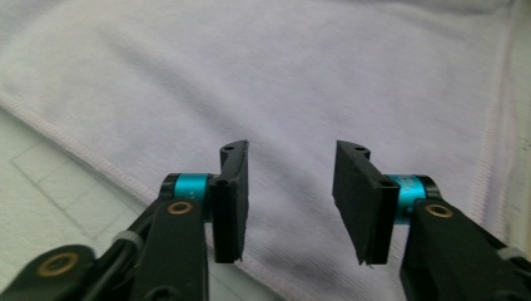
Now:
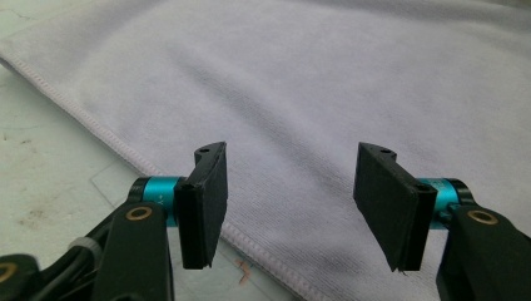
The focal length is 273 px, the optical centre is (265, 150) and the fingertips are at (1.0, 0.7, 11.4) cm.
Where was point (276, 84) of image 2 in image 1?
[207, 63]
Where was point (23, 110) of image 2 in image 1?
out of view
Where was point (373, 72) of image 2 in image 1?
[303, 49]
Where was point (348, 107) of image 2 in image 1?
[276, 81]
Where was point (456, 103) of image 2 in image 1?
[375, 75]
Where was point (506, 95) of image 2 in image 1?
[420, 68]
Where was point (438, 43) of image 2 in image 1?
[365, 22]
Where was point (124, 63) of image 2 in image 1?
[52, 46]
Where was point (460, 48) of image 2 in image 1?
[384, 26]
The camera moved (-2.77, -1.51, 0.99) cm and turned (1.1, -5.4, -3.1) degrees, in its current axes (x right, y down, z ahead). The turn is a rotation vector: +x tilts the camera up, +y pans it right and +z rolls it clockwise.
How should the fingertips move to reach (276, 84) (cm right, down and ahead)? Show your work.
Match in image 1: (207, 63)
Lens distortion: small
Corrected for the turn = (207, 63) rotated by (-1.1, 5.4, 3.1) degrees = (238, 68)
Shift in x = 238 - 276 = -38 px
Pixels from centre = 238 - 265 = -27 px
Depth = (focal length × move right - pixels from centre × move ahead) / shift = (273 × (-2.77) - (-27) × 0.99) / (-38) = (-756.21 - (-26.73)) / (-38) = -729.48 / (-38) = 19.2 cm
Right of the camera = (x - centre x) × depth / focal length = (276 - 265) × 19.2 / 273 = 0.8 cm
Down from the camera = (y - centre y) × depth / focal length = (84 - 150) × 19.2 / 273 = -4.6 cm
From the fingertips = (right, down, depth) - fingertips = (0.8, -4.6, 19.2) - (1.0, 0.7, 11.4) = (-0.2, -5.3, 7.8) cm
Would closing now pinch that exact spot? no
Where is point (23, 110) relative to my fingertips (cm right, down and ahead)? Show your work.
Match in image 1: out of view, so can't triangulate
Depth by eye ≈ 17.5 cm
Right of the camera ≈ -15.7 cm
Down from the camera ≈ -2.6 cm
From the fingertips = (right, down, depth) - fingertips = (-15.7, -2.6, 17.5) - (1.0, 0.7, 11.4) = (-16.7, -3.3, 6.1) cm
Would closing now pinch that exact spot? no
